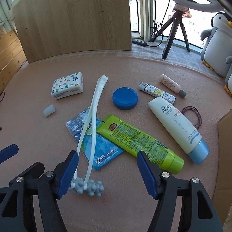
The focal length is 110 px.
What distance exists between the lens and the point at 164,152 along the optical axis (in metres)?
0.148

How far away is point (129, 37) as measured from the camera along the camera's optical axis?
295 millimetres

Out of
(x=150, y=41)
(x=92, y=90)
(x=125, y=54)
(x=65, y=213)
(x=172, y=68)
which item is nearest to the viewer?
(x=65, y=213)

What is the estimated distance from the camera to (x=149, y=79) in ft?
0.823

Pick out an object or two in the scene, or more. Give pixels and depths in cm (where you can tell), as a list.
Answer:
- wooden panel (74, 25)
- cardboard box (228, 135)
- blue flat packet (106, 152): 16.9 cm
- patterned tissue pack (67, 85): 22.4 cm
- patterned slim tube (157, 93): 21.5 cm
- green tube (140, 141): 16.8 cm

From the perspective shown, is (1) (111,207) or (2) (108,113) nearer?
(1) (111,207)

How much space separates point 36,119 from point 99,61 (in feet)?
0.800

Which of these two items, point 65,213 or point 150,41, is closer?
point 65,213

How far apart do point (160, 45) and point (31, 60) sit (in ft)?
2.067

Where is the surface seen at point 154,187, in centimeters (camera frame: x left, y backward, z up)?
(-2.9, -6.2, -5.0)

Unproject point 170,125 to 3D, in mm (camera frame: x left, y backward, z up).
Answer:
(-90, -166, -14)

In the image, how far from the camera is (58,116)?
8.59 inches

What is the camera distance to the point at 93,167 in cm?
15.8

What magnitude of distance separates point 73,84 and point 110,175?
19.5 cm

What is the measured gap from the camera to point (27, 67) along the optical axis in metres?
0.405

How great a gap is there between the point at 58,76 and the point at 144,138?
0.304m

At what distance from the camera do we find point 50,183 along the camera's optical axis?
0.189 ft

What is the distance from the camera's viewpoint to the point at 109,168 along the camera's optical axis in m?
0.161
